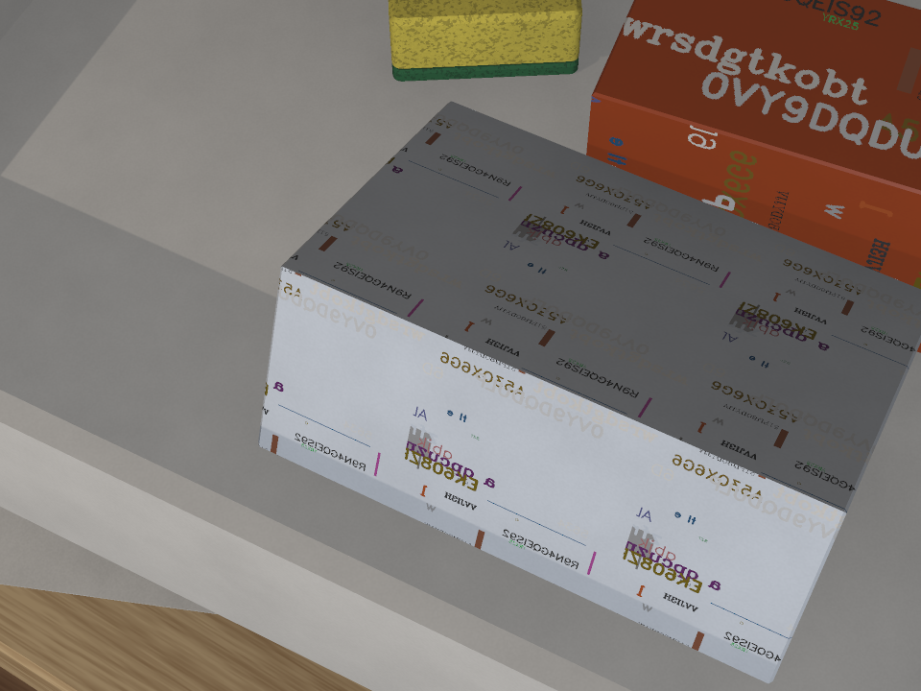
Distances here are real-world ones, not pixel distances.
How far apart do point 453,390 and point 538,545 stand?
5.1 centimetres

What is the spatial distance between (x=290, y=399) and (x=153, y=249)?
121mm

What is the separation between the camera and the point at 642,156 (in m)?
0.53

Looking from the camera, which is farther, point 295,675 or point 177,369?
point 177,369

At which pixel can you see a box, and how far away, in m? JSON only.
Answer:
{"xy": [590, 379], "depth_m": 0.442}

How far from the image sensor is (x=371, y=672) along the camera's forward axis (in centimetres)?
49.1

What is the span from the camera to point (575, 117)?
60.5 centimetres

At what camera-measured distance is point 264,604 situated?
1.596 feet

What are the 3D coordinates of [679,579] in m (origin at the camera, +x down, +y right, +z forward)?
(0.061, 0.057, 0.454)

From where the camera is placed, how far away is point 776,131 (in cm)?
50.1

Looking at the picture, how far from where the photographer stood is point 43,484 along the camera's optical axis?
0.49 meters

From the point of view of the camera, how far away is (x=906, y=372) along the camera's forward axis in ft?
1.53

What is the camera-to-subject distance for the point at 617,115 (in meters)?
0.51

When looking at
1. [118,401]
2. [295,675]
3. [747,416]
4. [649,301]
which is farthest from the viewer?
[118,401]

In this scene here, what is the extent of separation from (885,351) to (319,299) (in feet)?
0.50

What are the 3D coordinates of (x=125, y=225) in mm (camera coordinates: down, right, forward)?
(-40, -112, 584)

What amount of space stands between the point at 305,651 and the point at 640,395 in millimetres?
135

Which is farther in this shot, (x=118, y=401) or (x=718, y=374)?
(x=118, y=401)
